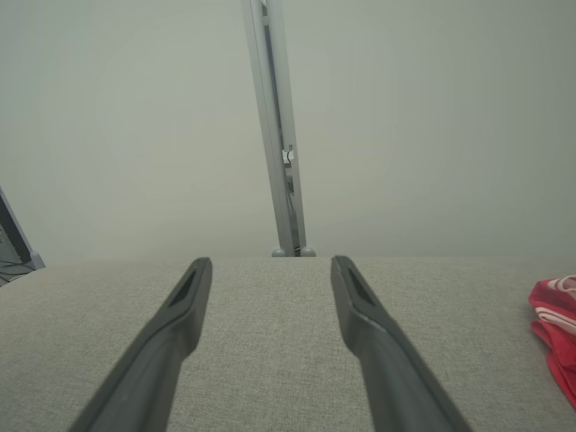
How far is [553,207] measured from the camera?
598 millimetres

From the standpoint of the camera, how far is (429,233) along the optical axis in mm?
673

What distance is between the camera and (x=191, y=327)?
77 mm

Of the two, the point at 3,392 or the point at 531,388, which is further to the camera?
the point at 3,392

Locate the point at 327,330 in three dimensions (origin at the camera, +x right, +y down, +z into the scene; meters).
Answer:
(0.038, 0.111, 0.282)

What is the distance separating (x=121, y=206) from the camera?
2.720 feet

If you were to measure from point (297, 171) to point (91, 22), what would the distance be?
57.8 cm

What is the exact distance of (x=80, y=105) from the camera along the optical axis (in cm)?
74.3

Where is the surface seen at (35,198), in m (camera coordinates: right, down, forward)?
(-0.817, -0.060, 0.896)

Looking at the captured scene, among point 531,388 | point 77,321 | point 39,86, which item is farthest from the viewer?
point 39,86

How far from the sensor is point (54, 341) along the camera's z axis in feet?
1.012

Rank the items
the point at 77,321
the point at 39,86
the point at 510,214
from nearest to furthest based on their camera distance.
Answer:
the point at 77,321 → the point at 510,214 → the point at 39,86

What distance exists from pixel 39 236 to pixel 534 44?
1392mm

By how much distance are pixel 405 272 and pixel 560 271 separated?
173 mm

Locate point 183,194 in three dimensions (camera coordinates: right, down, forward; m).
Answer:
(-0.275, -0.055, 0.769)

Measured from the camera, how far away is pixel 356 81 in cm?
60.5

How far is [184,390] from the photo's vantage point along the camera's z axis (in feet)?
0.751

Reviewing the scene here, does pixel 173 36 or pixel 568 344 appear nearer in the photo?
pixel 568 344

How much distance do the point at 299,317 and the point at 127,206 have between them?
0.716 metres

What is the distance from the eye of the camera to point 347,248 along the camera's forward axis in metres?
0.730

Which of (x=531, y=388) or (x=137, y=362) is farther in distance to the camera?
(x=531, y=388)

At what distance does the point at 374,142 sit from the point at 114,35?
622 millimetres

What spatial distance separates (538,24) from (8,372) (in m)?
0.881
